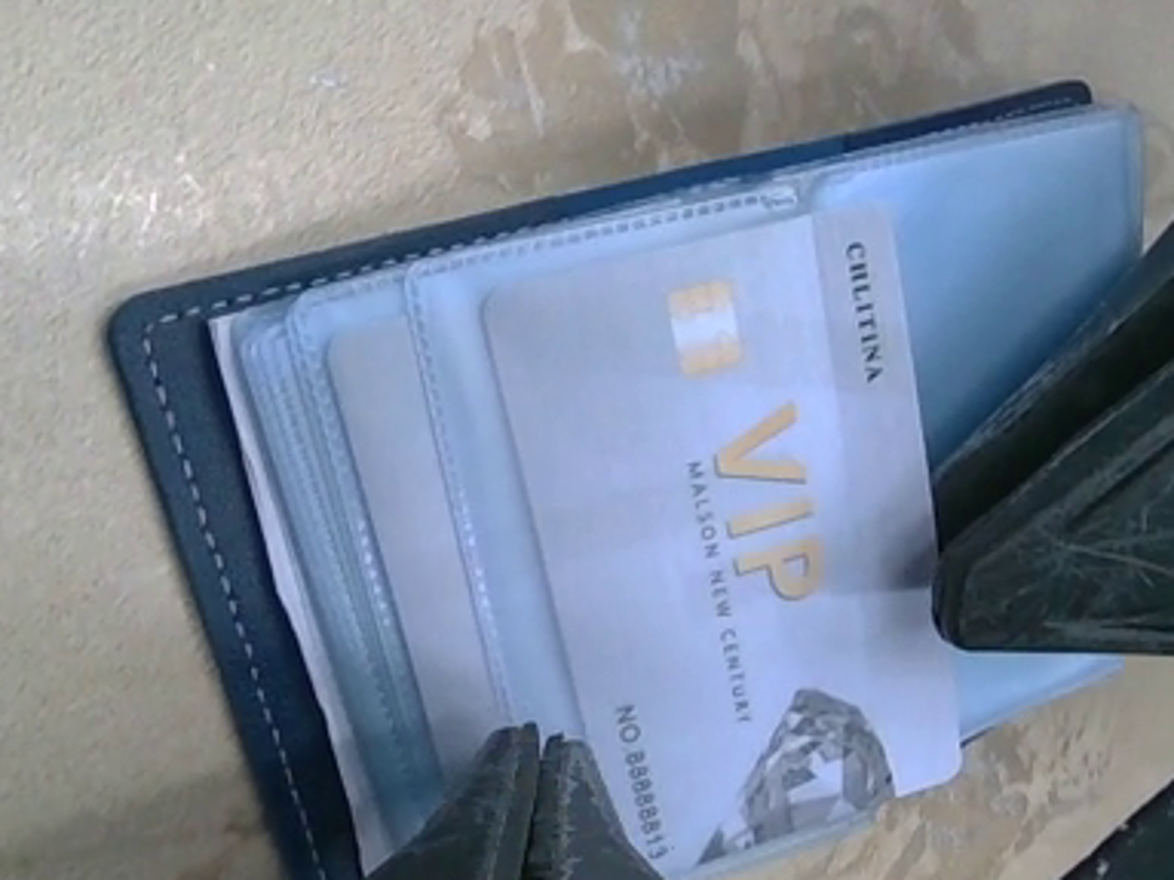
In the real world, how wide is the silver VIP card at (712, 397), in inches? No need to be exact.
2 in

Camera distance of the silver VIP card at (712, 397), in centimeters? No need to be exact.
15 cm

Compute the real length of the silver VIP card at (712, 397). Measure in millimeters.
84 mm

